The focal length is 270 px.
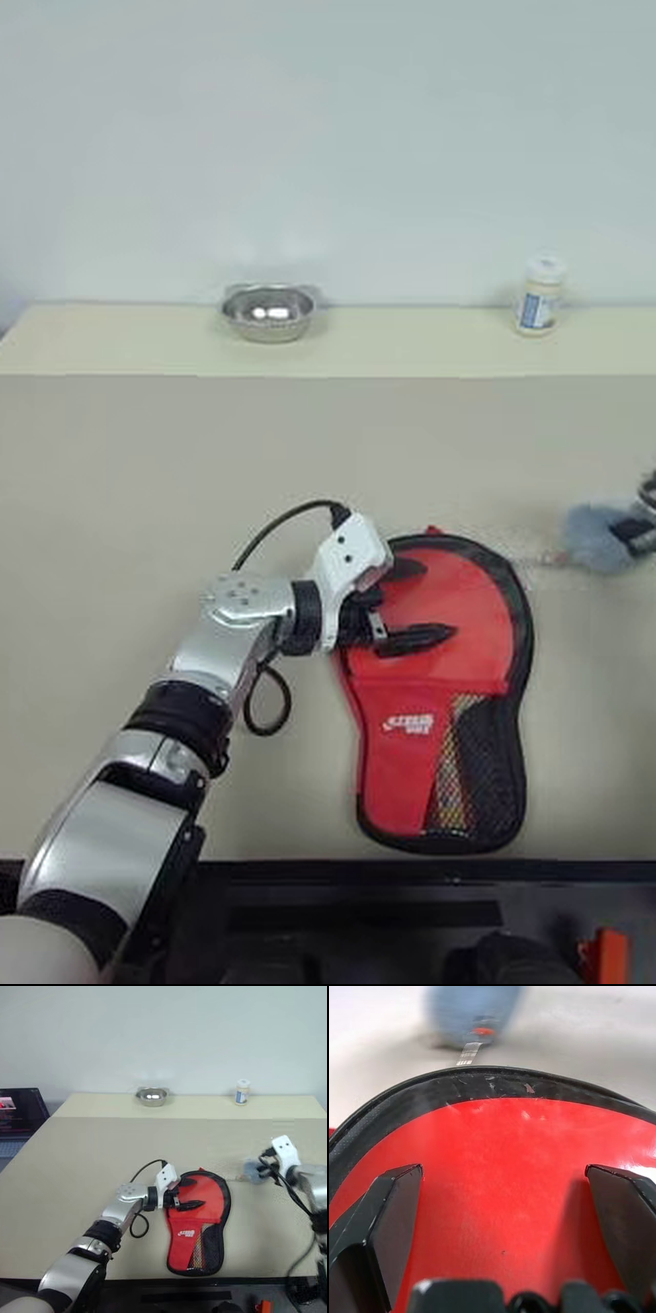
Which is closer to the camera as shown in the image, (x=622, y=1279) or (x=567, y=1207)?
(x=622, y=1279)

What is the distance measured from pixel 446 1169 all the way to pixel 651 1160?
0.088m

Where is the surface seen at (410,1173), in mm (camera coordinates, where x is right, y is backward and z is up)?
(-27, -86, -8)

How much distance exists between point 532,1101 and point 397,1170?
8.3cm

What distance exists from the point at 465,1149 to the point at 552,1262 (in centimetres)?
5.7

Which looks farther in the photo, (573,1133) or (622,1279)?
(573,1133)

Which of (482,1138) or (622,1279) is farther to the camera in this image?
(482,1138)

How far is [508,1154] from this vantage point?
0.386ft

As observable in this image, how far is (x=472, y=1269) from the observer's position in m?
0.091

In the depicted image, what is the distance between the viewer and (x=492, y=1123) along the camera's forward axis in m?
0.130

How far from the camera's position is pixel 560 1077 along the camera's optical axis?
155mm

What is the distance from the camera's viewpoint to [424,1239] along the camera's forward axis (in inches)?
3.90

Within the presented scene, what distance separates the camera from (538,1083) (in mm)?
153

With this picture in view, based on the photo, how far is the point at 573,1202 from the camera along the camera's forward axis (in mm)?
109

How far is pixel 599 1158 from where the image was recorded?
0.120m

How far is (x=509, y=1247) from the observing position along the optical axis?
98 millimetres

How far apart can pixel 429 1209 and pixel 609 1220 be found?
2.58 inches

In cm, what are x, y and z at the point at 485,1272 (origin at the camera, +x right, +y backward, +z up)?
(-0.2, -8.9, -4.1)

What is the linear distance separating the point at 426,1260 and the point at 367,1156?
5.2 cm

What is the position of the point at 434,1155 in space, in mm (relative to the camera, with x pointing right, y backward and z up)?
(-25, -116, -3)
